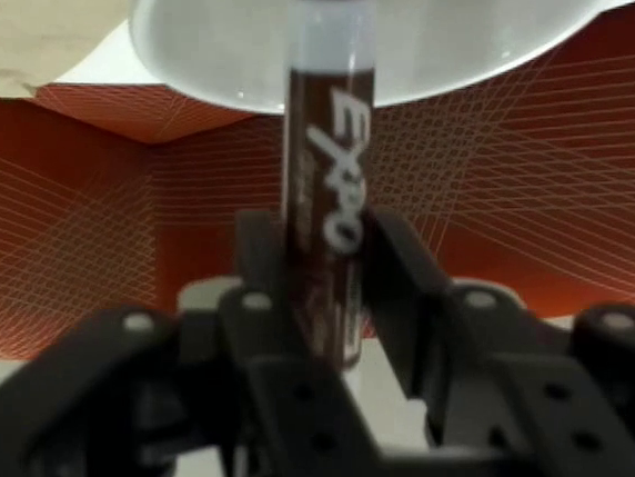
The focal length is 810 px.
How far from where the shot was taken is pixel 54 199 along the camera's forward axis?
1.186 metres

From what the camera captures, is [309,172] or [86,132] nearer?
[309,172]

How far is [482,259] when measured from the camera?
1138 mm

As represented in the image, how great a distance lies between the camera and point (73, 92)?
3.665 feet

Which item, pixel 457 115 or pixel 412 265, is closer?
pixel 412 265

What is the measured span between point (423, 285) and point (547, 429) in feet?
0.150

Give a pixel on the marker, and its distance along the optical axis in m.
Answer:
(330,153), 0.156 m

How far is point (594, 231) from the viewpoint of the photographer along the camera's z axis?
42.63 inches

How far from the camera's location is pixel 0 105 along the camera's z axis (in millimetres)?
1087

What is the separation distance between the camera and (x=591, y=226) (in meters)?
1.085

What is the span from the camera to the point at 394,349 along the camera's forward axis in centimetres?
15.3

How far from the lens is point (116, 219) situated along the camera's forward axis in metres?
1.319

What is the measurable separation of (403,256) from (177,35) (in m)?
0.069

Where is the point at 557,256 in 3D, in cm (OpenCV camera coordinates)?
(29.5, 2.0, 110.2)

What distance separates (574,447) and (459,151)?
42.30 inches

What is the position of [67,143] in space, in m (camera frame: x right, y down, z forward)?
(-0.386, -0.145, 1.214)

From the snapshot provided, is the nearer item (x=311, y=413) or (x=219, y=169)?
(x=311, y=413)

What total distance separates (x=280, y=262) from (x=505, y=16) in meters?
0.087
